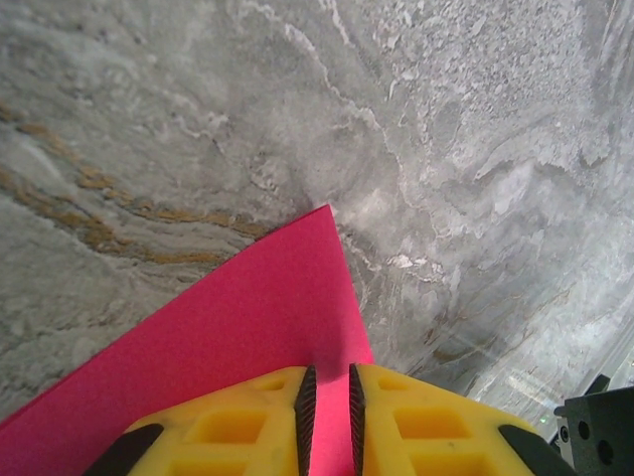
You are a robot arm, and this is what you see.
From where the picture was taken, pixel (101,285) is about 56 millimeters away.
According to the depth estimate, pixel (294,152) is 69 millimeters from the camera.
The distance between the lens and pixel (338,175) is 78 millimeters.
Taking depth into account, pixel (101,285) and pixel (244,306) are 25 millimeters apart.
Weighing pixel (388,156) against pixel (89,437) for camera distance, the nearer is pixel (89,437).
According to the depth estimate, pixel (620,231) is 258 millimeters from the camera.
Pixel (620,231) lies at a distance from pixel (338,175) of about 268 millimeters.
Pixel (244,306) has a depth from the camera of 73 millimeters.
